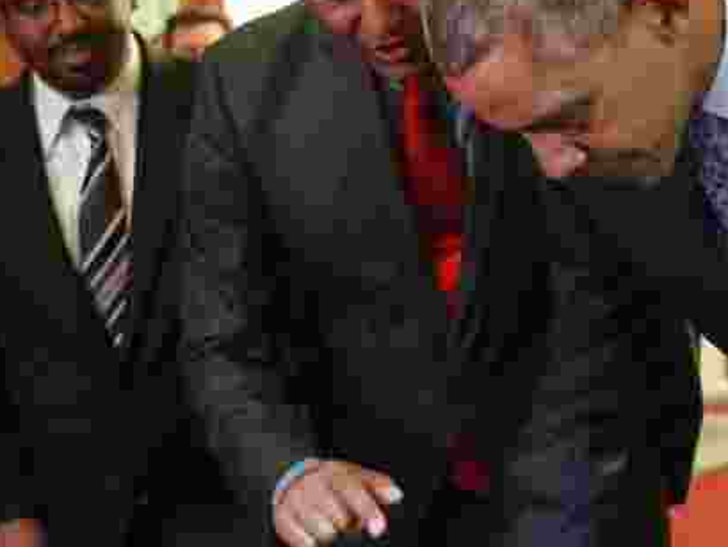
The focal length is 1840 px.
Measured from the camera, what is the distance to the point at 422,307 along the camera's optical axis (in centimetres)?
186

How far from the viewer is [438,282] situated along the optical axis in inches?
73.7

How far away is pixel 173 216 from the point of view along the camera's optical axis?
218cm

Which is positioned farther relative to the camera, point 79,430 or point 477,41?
point 79,430

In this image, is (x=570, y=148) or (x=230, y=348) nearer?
(x=570, y=148)

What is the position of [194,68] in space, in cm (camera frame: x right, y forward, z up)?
(-21, 231, 25)

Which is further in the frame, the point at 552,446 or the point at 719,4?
the point at 552,446

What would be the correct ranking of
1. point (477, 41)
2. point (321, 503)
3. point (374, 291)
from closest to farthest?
point (477, 41), point (321, 503), point (374, 291)

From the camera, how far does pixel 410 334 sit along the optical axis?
1.87 m

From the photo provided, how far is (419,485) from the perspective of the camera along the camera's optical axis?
191cm

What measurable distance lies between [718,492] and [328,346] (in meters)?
4.95

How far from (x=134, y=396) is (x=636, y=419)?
25.3 inches

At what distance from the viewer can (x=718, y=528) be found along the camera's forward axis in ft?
19.6

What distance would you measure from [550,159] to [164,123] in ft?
3.04

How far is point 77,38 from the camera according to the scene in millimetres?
2200

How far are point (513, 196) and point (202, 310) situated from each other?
1.24 ft

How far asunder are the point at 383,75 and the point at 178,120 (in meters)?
0.43

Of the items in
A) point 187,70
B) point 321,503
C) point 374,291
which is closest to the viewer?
point 321,503

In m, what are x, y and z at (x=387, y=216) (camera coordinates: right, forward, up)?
(0.02, 1.87, 0.06)

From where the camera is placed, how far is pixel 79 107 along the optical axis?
2.25 m

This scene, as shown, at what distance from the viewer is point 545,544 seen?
1.69 meters

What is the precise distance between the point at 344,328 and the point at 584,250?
30 centimetres

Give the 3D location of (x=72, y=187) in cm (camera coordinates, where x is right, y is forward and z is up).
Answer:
(-35, 224, 10)
